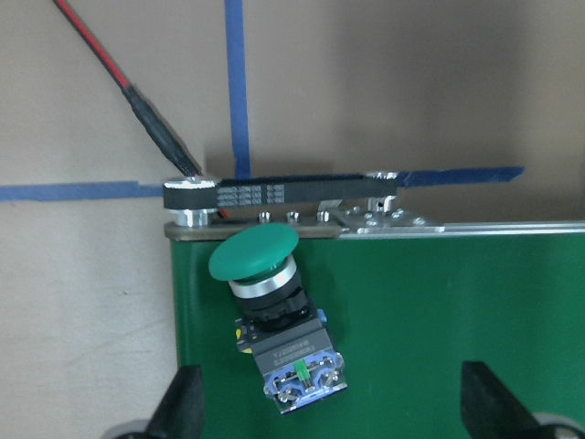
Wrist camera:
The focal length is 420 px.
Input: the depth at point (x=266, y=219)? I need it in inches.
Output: 8 inches
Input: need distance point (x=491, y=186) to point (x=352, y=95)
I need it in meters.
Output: 0.11 meters
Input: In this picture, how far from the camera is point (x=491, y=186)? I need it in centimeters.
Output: 28 centimeters
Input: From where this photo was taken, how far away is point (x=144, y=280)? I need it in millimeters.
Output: 267 millimeters
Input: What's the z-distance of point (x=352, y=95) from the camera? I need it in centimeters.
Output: 26 centimeters
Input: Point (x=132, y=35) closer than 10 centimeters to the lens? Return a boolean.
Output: False
